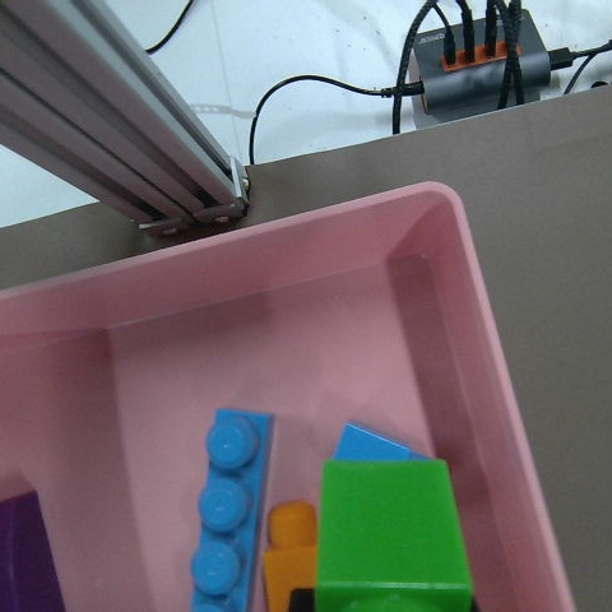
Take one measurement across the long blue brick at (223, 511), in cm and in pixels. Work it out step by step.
True size ~ 3.5 cm
Endpoints: (199, 509), (261, 516)
Size in the image = sqrt((261 - 199)**2 + (516 - 509)**2) = 62 px
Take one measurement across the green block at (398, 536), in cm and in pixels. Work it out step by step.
True size ~ 3.2 cm
Endpoints: (319, 536), (462, 536)
Size in the image = 462 - 319 = 143 px
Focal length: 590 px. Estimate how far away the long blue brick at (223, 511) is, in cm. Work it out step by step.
Depth = focal length * true size / size in the image = 590 * 3.5 / 62 = 33.3 cm
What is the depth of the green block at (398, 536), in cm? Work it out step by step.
Depth = focal length * true size / size in the image = 590 * 3.2 / 143 = 13.2 cm
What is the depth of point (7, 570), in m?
0.330
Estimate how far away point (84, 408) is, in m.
0.369
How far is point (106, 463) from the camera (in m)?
0.363
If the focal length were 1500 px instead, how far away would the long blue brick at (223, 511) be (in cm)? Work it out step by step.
Depth = focal length * true size / size in the image = 1500 * 3.5 / 62 = 84.7 cm
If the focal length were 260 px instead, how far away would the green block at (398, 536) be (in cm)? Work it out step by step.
Depth = focal length * true size / size in the image = 260 * 3.2 / 143 = 5.8 cm
